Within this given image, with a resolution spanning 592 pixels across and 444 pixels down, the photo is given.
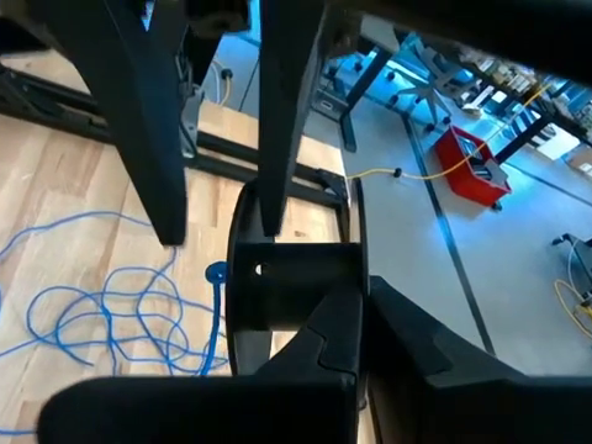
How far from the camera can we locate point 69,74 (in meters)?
0.645

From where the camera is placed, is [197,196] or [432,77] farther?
[432,77]

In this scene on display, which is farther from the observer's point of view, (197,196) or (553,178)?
(553,178)

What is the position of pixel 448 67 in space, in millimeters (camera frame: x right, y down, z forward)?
(1129, -1146, 2869)

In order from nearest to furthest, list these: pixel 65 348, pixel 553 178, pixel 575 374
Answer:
pixel 65 348
pixel 575 374
pixel 553 178

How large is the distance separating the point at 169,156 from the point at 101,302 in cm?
40.8

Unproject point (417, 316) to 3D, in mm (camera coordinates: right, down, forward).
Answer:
(24, 19, 77)

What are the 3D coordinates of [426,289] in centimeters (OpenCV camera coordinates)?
(67.8, 34.9, 202.6)

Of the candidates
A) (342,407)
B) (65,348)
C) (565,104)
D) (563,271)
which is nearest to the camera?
(342,407)

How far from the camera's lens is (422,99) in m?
3.332

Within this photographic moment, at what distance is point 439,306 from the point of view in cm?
200.1

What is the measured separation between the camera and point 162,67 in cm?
13.5

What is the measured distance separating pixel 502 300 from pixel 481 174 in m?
0.927

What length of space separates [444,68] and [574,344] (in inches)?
82.58

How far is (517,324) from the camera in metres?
2.215

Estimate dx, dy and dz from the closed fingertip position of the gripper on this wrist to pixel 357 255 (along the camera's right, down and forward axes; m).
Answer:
(-0.001, -0.009, 0.005)

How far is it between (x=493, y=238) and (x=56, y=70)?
2.700 m

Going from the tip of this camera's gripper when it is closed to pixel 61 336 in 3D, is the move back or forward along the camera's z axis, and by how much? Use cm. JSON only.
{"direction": "forward", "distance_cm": 32.4}

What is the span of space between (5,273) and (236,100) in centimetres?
184.7

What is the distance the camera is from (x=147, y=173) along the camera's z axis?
11.2 centimetres

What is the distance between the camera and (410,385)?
6.3cm

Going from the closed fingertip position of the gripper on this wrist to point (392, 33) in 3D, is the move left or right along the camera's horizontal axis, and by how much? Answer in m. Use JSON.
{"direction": "right", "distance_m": 0.201}

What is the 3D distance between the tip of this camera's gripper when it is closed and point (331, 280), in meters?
0.009

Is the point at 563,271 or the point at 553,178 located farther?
the point at 553,178

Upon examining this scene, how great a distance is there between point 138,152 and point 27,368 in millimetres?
398

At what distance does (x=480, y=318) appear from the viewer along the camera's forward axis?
2.093 meters

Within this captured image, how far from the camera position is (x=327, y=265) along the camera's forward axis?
11.3 cm
